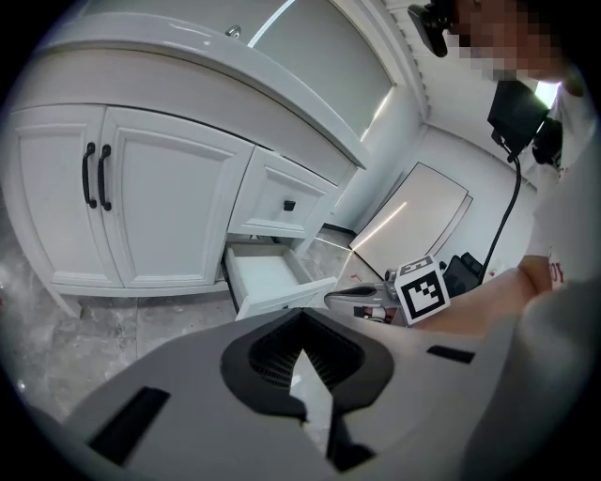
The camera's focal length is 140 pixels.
the spot at x=400, y=132 depth (from camera) (millimetres) = 1804
nearer to lens (the spot at x=380, y=204 / the spot at x=294, y=152) = spot at x=294, y=152
real distance the spot at x=254, y=306 to the spot at x=400, y=132 (millimetres) = 3110
viewer distance to the spot at x=254, y=306 (millimetres) = 259
farther from lens, the spot at x=376, y=126 or the spot at x=275, y=140 = spot at x=376, y=126
distance between the spot at x=177, y=216 and the spot at x=376, y=126 (millimetres) = 2617
the spot at x=177, y=216 z-depth (millimetres) = 252
